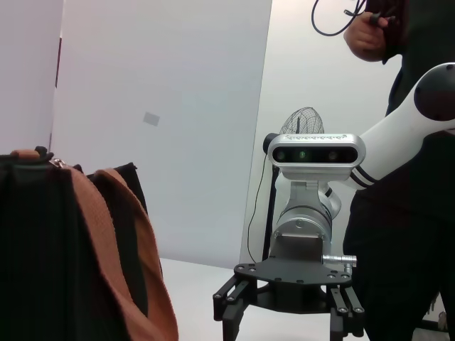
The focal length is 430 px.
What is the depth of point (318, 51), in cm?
251.7
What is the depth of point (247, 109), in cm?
85.9
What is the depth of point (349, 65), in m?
2.516
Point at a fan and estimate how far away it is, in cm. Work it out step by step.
Pixel: (306, 121)
Edge pixels: (285, 120), (321, 120)
Span in pixels = 321 - 285 = 36 px
Physical span ≈ 20.5 cm
Distance = focal length × physical span / span in pixels = 430 × 20.5 / 36 = 244.9 cm
